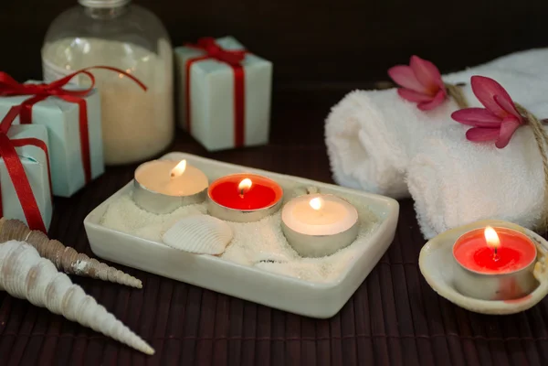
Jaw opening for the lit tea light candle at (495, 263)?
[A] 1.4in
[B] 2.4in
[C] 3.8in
[A]
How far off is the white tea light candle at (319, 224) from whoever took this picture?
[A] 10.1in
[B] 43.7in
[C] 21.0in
[C]
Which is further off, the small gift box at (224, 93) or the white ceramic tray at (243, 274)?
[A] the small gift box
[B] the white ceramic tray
[A]
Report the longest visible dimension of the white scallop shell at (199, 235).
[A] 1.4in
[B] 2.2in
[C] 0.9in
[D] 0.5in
[A]
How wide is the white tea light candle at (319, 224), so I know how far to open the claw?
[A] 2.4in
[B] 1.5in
[B]
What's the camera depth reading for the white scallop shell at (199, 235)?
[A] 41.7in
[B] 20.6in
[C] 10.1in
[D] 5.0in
[B]
